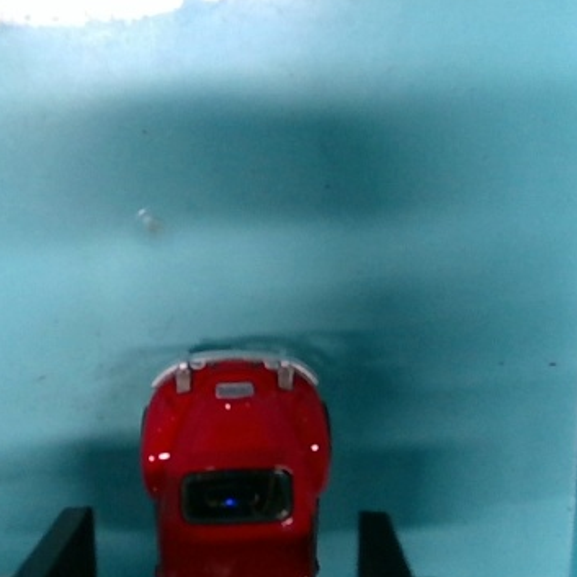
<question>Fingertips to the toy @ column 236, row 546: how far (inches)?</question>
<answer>~0.8 in</answer>
